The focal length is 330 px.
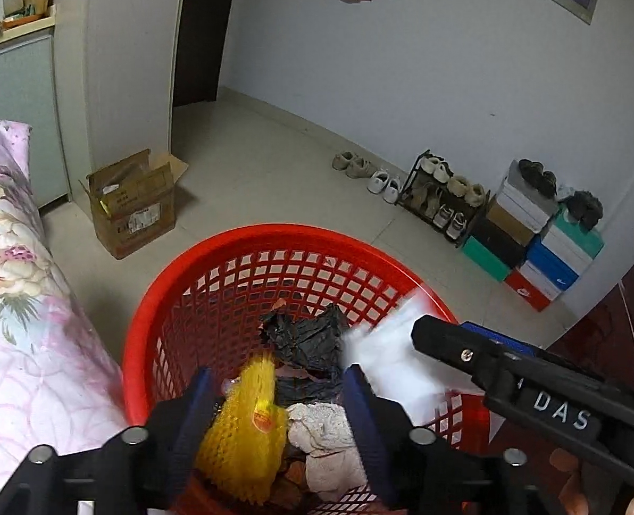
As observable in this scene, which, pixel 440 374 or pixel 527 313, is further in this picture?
pixel 527 313

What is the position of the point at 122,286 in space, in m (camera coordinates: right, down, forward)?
(-0.591, 0.077, 0.872)

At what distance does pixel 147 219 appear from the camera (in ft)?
3.187

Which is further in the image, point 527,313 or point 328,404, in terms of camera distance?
point 527,313

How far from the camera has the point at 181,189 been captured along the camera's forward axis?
1.275 metres

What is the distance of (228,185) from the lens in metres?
1.379

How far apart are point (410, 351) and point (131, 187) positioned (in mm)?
962

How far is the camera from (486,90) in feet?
4.376

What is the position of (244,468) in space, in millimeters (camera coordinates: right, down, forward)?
(-39, 121, 156)

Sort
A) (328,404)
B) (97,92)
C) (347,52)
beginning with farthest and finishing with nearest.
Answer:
(347,52) → (97,92) → (328,404)

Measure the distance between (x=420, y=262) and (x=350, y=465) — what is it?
1.276m

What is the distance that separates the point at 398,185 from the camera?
65.81 inches

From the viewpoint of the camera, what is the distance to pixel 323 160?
1.801 meters

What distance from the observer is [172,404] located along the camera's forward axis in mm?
84

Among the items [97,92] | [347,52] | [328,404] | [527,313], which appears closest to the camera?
[328,404]

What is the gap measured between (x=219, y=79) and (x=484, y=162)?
1869mm

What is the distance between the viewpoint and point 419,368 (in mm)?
151

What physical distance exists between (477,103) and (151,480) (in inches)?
71.10

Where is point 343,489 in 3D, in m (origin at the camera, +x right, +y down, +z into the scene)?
(0.025, 0.169, 0.198)

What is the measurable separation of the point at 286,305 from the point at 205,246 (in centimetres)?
8.7

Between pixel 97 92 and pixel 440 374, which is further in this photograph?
pixel 97 92

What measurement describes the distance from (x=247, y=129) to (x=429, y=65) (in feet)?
3.666

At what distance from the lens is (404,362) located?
0.521 ft
